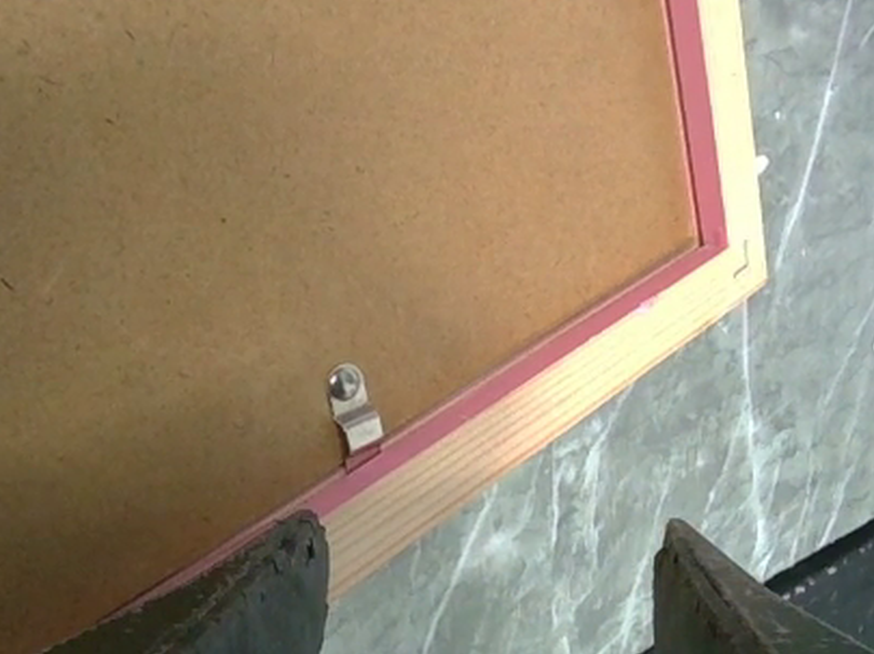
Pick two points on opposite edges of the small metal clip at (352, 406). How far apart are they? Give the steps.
Actual size ~ 1.6 cm
Endpoints: (341, 365), (366, 452)
Size in the image = sqrt((366 - 341)**2 + (452 - 365)**2) = 91 px
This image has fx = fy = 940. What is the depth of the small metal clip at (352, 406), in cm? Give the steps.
Depth = focal length * actual size / size in the image = 940 * 1.6 / 91 = 16.5 cm
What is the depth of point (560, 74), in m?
0.19
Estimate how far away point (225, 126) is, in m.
0.14
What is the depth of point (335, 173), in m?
0.15
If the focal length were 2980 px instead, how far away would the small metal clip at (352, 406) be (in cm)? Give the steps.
Depth = focal length * actual size / size in the image = 2980 * 1.6 / 91 = 52.4 cm
